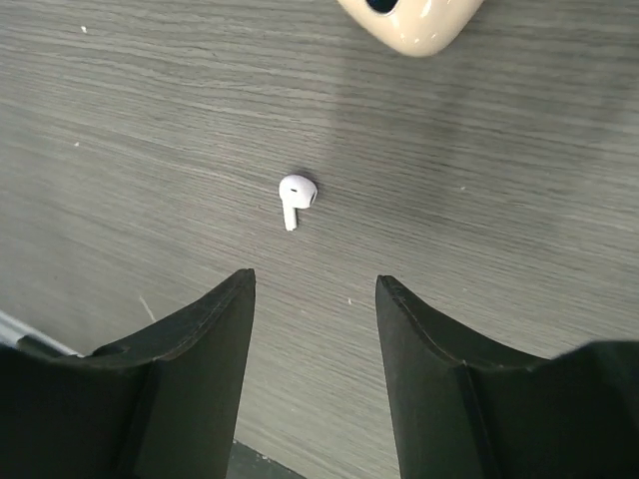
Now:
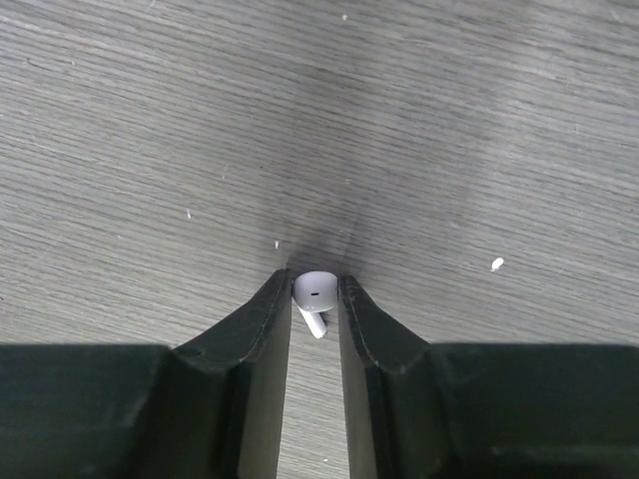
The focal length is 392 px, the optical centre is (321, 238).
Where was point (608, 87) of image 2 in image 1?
out of view
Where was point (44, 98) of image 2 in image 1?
[265, 226]
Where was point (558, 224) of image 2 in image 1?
out of view
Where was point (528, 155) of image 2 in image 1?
[615, 282]
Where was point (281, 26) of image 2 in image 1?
[419, 192]
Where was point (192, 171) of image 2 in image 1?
[354, 274]
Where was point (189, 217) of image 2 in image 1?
[350, 302]
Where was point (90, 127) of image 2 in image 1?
[291, 244]
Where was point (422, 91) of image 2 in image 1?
[523, 235]
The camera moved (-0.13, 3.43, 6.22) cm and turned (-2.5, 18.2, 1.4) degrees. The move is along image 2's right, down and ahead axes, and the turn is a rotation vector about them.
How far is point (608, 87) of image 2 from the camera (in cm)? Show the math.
Same point in image 1: out of view, so can't triangulate
Depth ≈ 11.1 cm
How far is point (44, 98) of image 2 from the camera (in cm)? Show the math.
Same point in image 1: (265, 226)
Lens distortion: small
Without the rotation = (265, 226) rotated by (2.5, -18.2, -1.4) degrees = (126, 210)
Shift in y = 210 - 98 = 112 px
Pixels from centre = 210 - 238 = -28 px
Depth = (focal length × move down - pixels from centre × move ahead) / shift = (392 × 3.43 - (-28) × 6.22) / 112 = (1344.56 - (-174.16)) / 112 = 1518.72 / 112 = 13.6 cm
